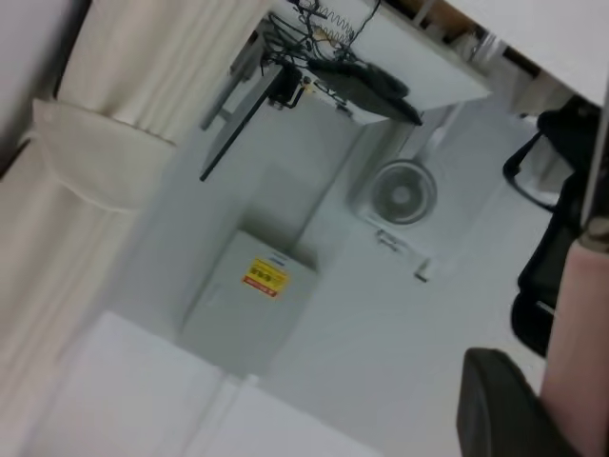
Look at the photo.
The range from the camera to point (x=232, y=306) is 3.0 metres.
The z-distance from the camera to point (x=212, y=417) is 3.1 metres.
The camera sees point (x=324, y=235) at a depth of 3.0 metres.
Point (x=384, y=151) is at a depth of 2.8 metres.
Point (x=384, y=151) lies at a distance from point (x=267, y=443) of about 1.7 metres.
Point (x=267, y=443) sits 3.1 metres from the camera.
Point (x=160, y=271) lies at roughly 3.0 metres from the camera.
